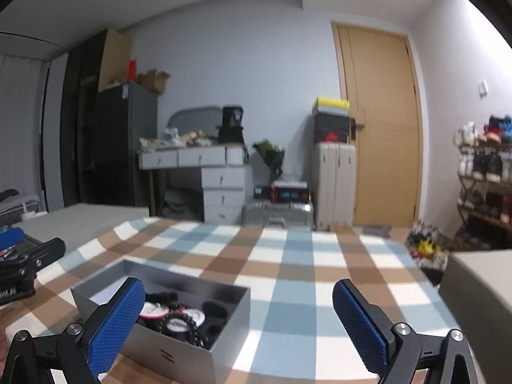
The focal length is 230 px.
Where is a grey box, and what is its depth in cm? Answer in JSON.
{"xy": [202, 369], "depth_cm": 14.0}
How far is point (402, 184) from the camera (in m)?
1.800
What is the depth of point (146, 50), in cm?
200.0
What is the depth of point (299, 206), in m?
1.385
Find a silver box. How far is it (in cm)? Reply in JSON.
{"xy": [293, 216], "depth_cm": 139.7}
